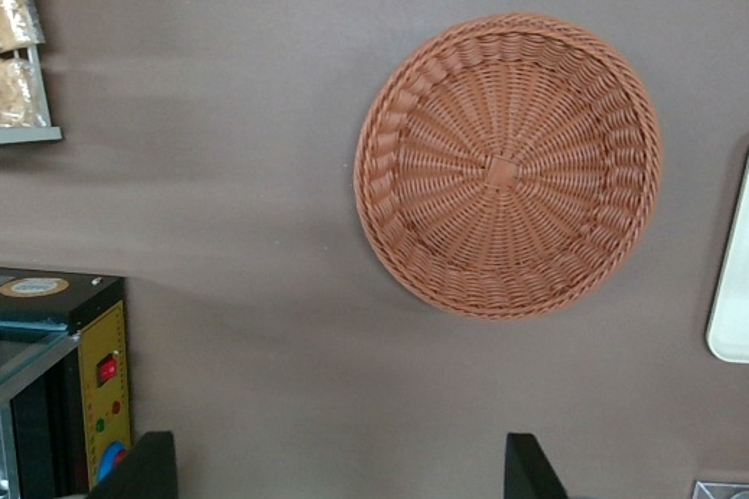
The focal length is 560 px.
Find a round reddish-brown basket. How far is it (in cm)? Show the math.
Location: (508, 165)
Edge pixels: (355, 166), (660, 166)
Size in the image = 660 - 355 = 305 px
True size ≈ 29.1 cm
Depth = focal length · true size / size in the image = 560 · 29.1 / 305 = 53.4 cm
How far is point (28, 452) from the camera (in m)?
0.538
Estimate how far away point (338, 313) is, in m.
0.633
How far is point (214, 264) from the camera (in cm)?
61.8
